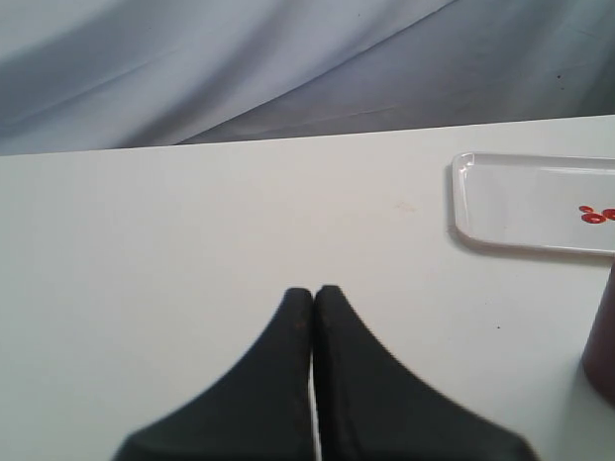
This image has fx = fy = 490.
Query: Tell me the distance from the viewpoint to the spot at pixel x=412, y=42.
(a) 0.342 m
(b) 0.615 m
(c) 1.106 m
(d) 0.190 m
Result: (c) 1.106 m
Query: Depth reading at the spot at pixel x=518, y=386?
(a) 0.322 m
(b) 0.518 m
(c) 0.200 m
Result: (a) 0.322 m
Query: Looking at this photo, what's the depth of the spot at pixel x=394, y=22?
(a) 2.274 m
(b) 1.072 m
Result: (b) 1.072 m
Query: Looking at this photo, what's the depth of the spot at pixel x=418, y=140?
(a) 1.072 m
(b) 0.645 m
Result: (b) 0.645 m
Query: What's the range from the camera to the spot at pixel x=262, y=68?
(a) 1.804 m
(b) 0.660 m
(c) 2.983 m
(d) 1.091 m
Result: (d) 1.091 m
